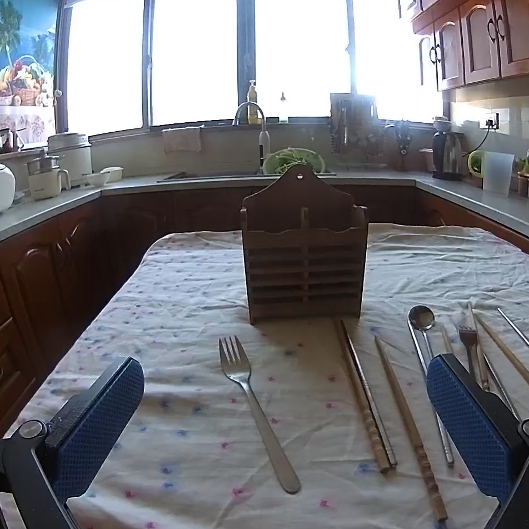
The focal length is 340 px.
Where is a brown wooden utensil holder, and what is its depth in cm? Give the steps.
Pixel: (304, 262)
Opposite edges: (300, 165), (310, 317)
Span in the image = √((310 − 300)² + (317 − 165)²) = 152 px
Physical span ≈ 19.2 cm
Distance from the camera = focal length × physical span ÷ span in the image = 340 × 19.2 ÷ 152 = 42.9 cm
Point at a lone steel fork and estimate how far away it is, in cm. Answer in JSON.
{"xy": [255, 407], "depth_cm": 27.6}
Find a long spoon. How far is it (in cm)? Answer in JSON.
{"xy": [422, 318], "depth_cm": 39.4}
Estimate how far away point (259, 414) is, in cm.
26.7
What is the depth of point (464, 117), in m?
1.79
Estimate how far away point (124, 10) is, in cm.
170.3
